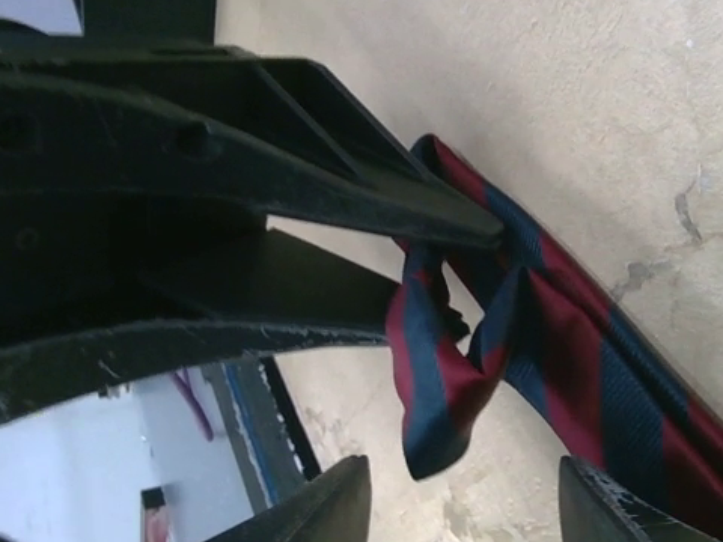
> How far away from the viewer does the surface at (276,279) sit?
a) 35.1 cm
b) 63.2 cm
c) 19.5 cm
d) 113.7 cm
c) 19.5 cm
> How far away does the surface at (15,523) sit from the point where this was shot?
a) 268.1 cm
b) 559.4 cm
a) 268.1 cm
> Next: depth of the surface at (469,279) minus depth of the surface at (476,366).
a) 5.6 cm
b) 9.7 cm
a) 5.6 cm
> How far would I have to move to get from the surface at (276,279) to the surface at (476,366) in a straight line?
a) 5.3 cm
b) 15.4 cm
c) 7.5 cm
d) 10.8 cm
c) 7.5 cm
